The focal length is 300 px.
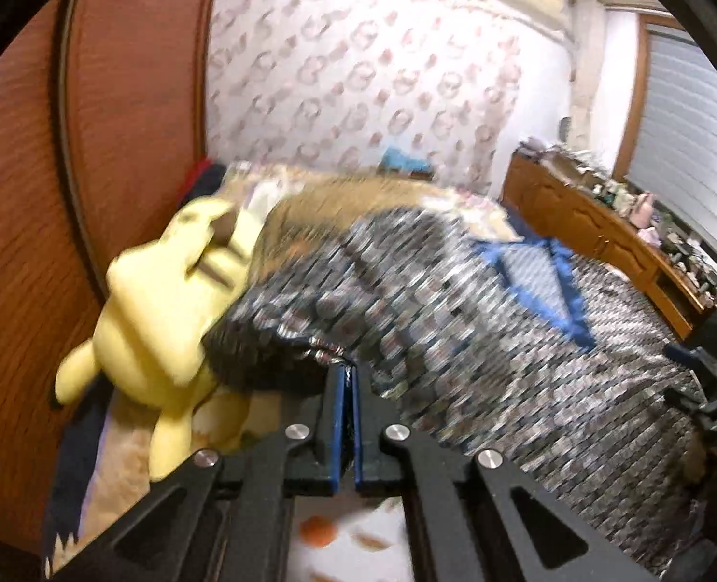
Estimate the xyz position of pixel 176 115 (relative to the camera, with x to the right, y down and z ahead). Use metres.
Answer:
(-0.582, -0.576, 0.704)

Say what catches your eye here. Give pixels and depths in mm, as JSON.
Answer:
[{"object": "yellow plush toy", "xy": [161, 314], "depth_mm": 304}]

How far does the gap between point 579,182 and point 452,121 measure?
0.973 metres

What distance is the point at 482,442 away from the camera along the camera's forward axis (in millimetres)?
169

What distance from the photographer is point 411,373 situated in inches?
6.68

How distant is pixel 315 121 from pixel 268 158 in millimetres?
412

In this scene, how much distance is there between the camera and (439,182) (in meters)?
2.091

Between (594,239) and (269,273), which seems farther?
(594,239)

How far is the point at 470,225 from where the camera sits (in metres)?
1.159

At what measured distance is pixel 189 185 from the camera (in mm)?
881

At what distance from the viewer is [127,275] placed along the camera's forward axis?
292mm

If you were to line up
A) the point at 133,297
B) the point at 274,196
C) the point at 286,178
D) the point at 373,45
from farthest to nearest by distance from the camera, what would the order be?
the point at 373,45 → the point at 286,178 → the point at 274,196 → the point at 133,297

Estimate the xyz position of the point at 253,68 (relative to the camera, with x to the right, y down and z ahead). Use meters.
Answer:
(-0.660, -1.437, 1.426)

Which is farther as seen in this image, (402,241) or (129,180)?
(129,180)

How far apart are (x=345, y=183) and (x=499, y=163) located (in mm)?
2204

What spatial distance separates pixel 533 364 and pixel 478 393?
0.360 feet

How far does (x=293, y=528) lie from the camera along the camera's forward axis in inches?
5.06

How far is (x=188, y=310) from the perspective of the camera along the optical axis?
343 millimetres
